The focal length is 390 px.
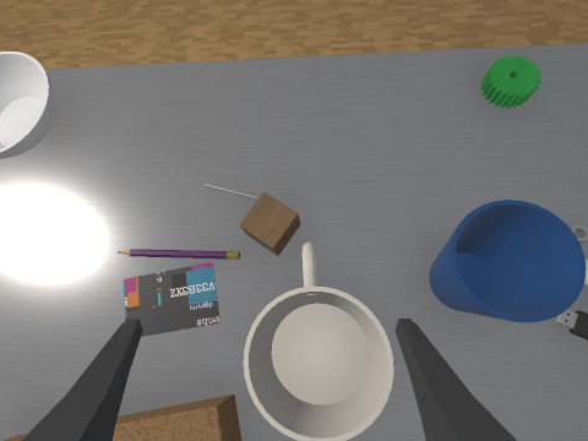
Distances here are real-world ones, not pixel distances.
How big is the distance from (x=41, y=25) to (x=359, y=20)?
1064mm

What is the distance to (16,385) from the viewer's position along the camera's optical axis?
13.10 inches

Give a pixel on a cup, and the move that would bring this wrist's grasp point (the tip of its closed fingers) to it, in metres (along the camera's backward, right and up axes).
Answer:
(510,263), offset (-0.156, 0.168, 0.006)

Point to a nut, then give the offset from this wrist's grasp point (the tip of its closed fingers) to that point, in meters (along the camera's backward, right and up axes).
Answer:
(582, 232), offset (-0.187, 0.240, 0.029)

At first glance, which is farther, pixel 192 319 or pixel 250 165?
pixel 250 165

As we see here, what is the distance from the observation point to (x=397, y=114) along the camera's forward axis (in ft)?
1.233

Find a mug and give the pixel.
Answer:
(317,361)

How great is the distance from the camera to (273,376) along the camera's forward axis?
30.0 centimetres

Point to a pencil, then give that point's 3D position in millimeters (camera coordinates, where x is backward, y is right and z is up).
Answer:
[181,254], at (-348, -102, -30)

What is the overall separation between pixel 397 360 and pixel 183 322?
0.181 metres

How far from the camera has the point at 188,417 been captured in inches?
10.45

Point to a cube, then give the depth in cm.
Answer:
(271, 223), 31.9 cm

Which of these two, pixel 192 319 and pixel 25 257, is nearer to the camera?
pixel 192 319

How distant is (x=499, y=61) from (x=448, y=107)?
54 millimetres

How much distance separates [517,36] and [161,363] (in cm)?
124.4

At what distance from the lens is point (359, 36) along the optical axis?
1163 mm

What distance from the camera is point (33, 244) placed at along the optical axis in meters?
0.368

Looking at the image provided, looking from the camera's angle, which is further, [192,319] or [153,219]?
[153,219]

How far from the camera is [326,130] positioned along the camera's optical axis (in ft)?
1.237

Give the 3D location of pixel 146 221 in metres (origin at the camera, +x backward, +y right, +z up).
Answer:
(-0.366, -0.142, -0.001)

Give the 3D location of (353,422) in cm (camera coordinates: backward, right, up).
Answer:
(-22.7, 3.4, -11.6)

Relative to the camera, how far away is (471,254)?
0.332 metres

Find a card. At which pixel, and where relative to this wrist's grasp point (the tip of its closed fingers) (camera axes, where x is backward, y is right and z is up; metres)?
(173, 299), offset (-0.200, -0.099, -0.032)
